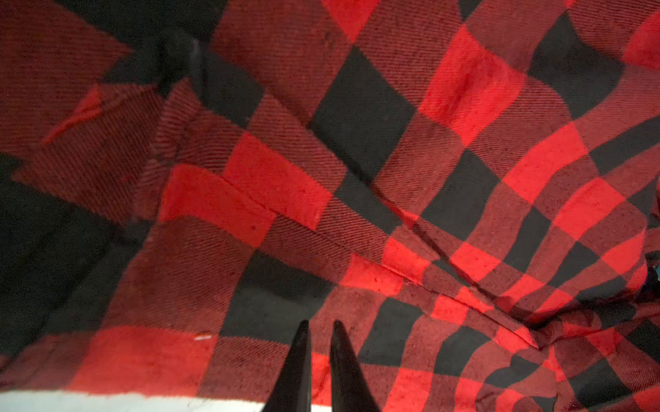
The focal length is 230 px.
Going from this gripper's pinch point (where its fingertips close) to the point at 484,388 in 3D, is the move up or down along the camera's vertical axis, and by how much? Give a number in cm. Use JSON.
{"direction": "down", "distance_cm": 10.3}

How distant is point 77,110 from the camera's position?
65 mm

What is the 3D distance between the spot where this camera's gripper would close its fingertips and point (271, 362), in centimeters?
3.9

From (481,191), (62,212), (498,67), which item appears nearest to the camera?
(62,212)

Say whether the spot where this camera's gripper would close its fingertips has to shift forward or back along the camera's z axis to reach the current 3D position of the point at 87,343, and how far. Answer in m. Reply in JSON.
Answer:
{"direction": "back", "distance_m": 0.019}

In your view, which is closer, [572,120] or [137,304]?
[137,304]

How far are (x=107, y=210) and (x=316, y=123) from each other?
7.5 centimetres

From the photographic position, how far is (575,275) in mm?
200

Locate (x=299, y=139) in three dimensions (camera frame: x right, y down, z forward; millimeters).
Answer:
(-10, -22, 84)

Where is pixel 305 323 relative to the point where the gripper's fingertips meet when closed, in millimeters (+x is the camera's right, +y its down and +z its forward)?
(-8, -6, -2)

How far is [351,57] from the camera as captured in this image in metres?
0.085

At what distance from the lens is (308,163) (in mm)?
89

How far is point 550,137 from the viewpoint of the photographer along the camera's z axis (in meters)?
0.125

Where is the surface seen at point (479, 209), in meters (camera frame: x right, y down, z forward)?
(0.090, 0.004, 0.137)

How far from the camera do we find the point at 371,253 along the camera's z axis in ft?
0.375

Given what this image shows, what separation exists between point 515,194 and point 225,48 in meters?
0.169

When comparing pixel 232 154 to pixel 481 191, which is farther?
pixel 481 191

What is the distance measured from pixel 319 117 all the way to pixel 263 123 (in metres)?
0.023

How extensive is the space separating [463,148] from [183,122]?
0.399 feet

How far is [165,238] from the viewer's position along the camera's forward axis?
78mm

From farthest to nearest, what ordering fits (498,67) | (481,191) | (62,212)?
(481,191) → (498,67) → (62,212)

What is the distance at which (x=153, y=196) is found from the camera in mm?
74

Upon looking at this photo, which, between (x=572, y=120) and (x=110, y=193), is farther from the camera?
(x=572, y=120)

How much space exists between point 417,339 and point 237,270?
12.8 cm

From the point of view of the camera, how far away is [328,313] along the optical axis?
4.66 inches

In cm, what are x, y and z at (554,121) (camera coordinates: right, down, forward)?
(11.7, -4.0, 11.9)
